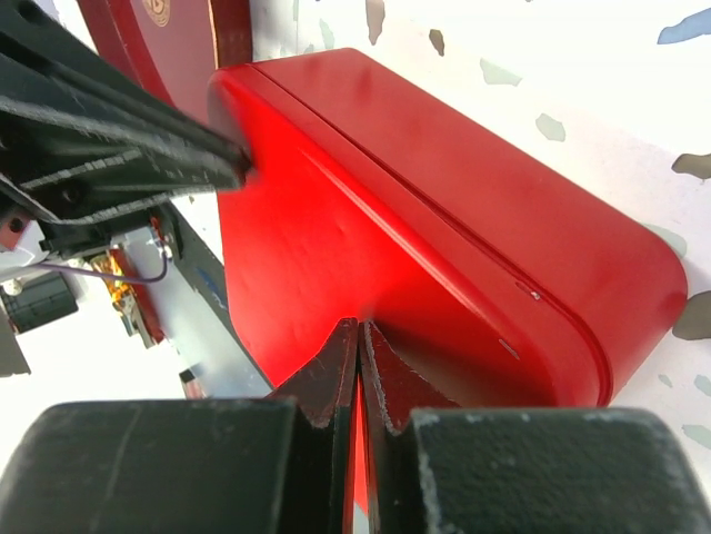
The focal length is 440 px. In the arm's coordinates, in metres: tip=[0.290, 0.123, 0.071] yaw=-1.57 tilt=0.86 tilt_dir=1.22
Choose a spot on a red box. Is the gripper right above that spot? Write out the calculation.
Red box: pixel (386, 210)
Going straight down, the gripper lands at: (480, 253)
Gap right in the picture: about 0.007 m (as if seen from straight overhead; perspective puts the point's pixel left of the landing spot)
Gap up in the picture: about 0.045 m
Picture right, in the arm's axes = (cos(yaw), sin(yaw)) = (cos(-1.57), sin(-1.57)) = (0.001, -1.000)
Picture up, in the arm's axes = (-sin(yaw), cos(yaw)) = (1.000, 0.001)
Move = gap right * picture right + gap up * picture up = 0.007 * (0.001, -1.000) + 0.045 * (1.000, 0.001) = (0.045, -0.007) m
Goal = tip + move = (0.290, 0.123) + (0.045, -0.007) = (0.335, 0.116) m
Length of the move = sqrt(0.045^2 + (-0.007)^2) = 0.046 m
Lined up (within 0.02 m)? 0.046 >= 0.02, so no
